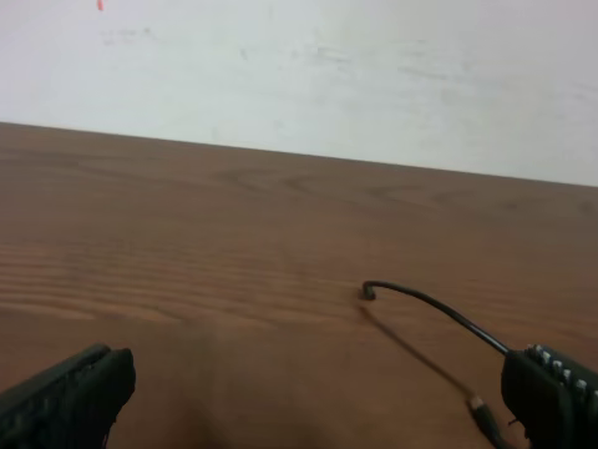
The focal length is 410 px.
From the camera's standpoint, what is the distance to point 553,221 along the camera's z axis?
1.766ft

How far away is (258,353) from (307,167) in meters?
0.332

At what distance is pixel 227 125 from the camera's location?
0.591m

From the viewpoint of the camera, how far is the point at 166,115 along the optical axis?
1.902 feet

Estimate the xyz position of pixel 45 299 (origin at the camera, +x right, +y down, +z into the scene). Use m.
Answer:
(-0.193, 0.058, 0.318)

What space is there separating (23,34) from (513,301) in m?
0.654

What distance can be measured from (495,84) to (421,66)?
11.6 cm

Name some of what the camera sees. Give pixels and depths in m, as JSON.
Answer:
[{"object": "plain white wall", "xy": [419, 86], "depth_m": 0.570}]

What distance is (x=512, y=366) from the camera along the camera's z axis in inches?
3.79

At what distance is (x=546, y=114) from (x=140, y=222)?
593 millimetres

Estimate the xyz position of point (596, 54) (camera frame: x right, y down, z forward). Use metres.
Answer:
(0.427, -0.245, 0.554)

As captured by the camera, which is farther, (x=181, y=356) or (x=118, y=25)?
(x=118, y=25)

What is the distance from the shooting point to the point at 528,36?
1.769 feet

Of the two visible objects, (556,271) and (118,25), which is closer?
(556,271)

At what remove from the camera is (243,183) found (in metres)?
0.515

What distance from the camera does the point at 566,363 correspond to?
0.253 ft

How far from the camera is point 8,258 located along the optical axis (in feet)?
1.152

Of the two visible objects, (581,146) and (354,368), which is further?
(581,146)
